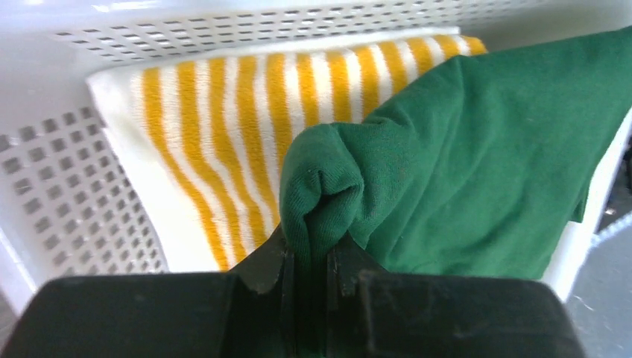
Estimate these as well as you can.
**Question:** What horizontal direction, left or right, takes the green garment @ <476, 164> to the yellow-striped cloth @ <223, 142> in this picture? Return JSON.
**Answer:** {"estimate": "left"}

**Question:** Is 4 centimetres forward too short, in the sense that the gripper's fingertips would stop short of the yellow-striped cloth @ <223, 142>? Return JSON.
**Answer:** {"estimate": true}

